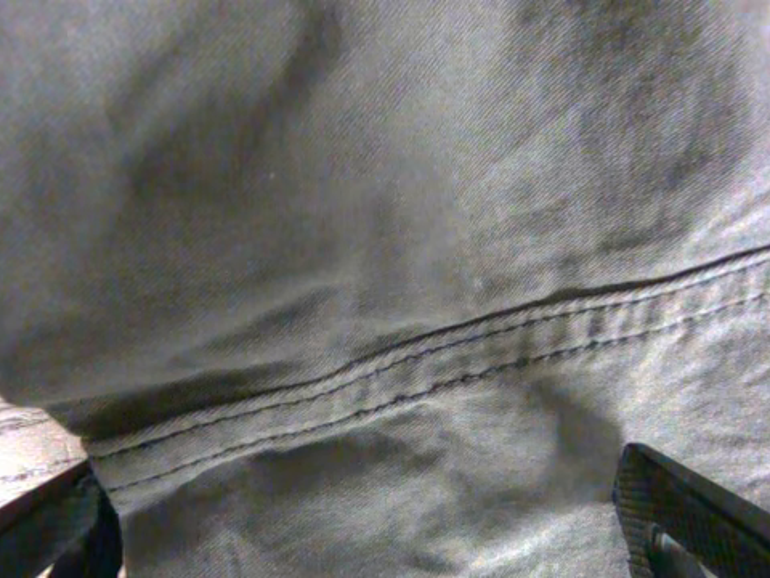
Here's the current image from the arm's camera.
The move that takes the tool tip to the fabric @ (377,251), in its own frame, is 0.1 centimetres to the right, 3.7 centimetres up and 1.7 centimetres forward.
